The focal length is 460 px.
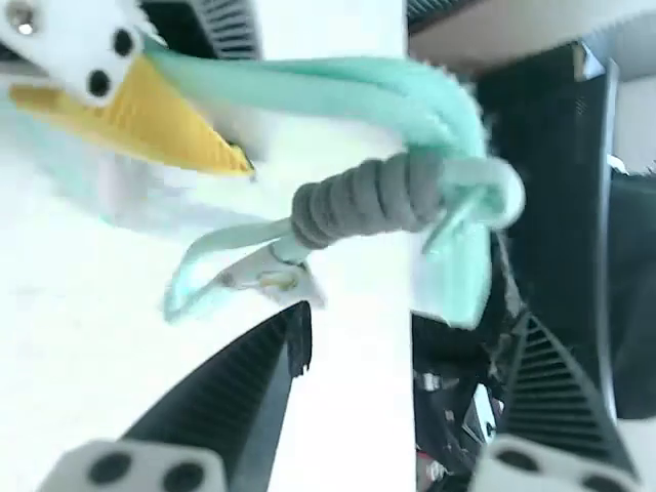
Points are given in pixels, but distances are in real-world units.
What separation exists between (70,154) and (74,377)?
0.419 feet

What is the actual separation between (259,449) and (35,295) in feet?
0.698

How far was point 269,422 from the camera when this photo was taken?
10.4 cm

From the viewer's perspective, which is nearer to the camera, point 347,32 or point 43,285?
point 43,285

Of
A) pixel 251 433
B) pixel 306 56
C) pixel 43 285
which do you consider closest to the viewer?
pixel 251 433

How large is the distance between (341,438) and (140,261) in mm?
282

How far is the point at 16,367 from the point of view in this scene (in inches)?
9.54

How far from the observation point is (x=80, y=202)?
26.7 centimetres

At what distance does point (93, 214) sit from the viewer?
27.3 cm

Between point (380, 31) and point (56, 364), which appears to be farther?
point (380, 31)

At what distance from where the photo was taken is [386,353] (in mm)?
528

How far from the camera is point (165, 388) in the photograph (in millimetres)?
313

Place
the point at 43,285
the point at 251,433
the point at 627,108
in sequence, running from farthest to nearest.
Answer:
the point at 627,108 > the point at 43,285 > the point at 251,433

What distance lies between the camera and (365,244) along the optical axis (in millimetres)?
493

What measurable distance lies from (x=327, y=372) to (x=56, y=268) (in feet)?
0.863

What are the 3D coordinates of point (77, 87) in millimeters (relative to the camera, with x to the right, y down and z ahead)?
(-54, -33, 97)

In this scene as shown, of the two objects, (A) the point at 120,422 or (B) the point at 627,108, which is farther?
(B) the point at 627,108

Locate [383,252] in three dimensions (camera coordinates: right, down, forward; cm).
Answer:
(5.2, 0.7, 52.0)

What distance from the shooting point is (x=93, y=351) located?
275 millimetres

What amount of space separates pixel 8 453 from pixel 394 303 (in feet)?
1.260

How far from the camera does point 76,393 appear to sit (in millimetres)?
267

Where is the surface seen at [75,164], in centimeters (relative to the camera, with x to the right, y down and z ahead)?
(-14.9, -4.7, 26.5)

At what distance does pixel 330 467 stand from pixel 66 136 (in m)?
0.369
